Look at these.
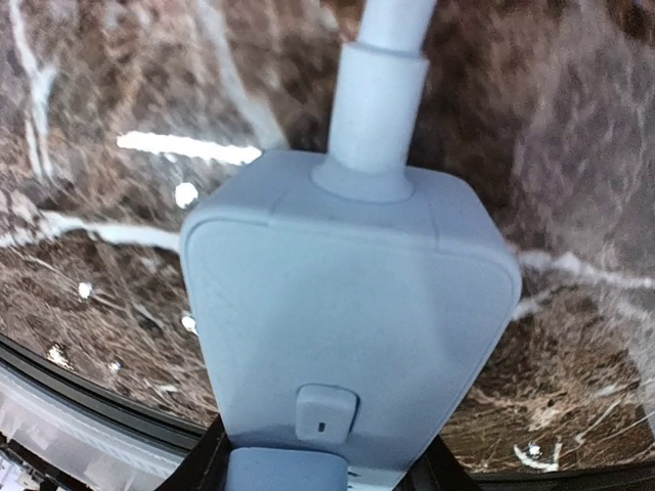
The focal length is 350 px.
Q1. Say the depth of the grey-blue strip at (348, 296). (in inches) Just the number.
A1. 1.6

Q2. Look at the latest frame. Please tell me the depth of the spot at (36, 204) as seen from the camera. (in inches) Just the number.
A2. 3.1

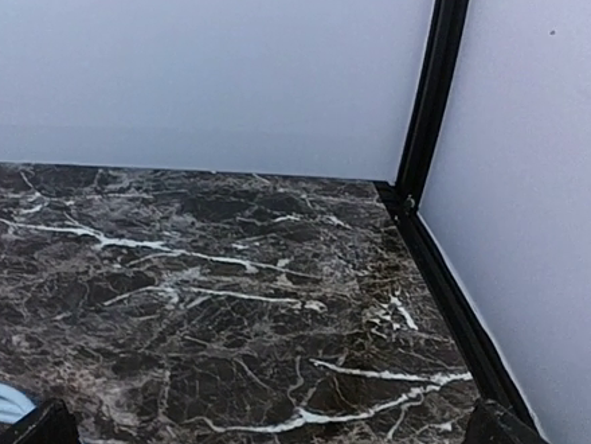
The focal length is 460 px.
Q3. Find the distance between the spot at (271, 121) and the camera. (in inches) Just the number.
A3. 20.9

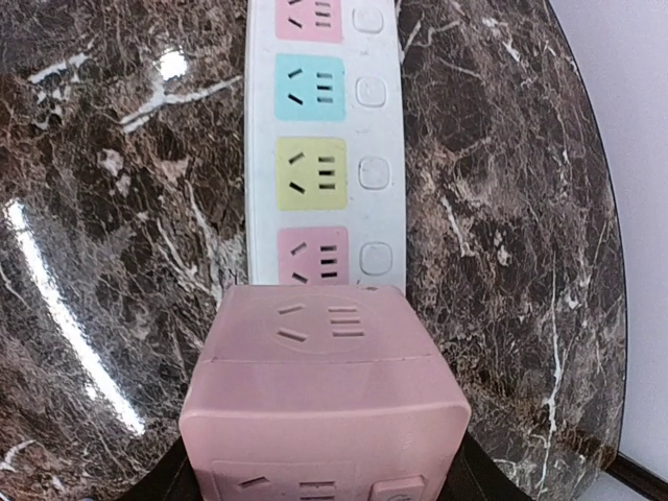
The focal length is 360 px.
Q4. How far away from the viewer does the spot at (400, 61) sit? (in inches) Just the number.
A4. 7.8

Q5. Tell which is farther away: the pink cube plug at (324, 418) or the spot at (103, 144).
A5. spot at (103, 144)

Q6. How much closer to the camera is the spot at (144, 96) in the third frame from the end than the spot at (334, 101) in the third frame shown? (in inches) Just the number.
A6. 4.0

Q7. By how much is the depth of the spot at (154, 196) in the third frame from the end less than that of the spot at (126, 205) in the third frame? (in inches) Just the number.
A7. 3.8

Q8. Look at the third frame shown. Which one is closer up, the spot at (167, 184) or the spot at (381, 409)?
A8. spot at (381, 409)

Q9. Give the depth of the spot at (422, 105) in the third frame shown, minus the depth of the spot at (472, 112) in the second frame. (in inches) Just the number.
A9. -10.1

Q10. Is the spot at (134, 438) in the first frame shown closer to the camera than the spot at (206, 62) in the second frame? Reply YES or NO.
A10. YES.

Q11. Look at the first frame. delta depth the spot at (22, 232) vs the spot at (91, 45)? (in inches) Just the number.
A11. 1.3

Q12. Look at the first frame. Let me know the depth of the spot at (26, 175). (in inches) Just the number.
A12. 2.9

